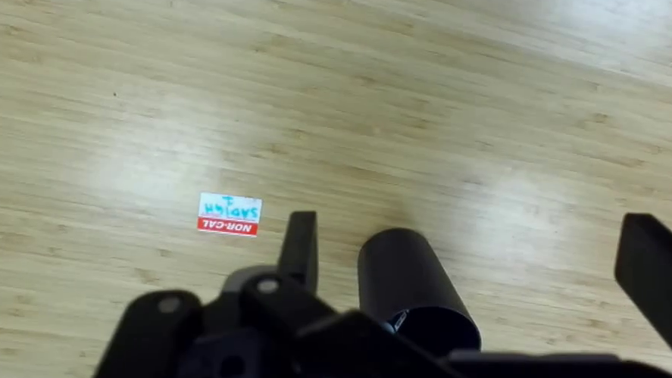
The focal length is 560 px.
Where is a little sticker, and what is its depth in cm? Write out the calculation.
Location: (227, 212)
Edges: (199, 211), (259, 218)
Size in the image = √((259 − 199)² + (218 − 211)²) = 60 px
Actual size ≈ 5.1 cm
Distance from the camera = focal length × actual size ÷ size in the image = 560 × 5.1 ÷ 60 = 47.6 cm
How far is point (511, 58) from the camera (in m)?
0.444
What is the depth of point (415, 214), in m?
0.498
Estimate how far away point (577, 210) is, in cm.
51.6
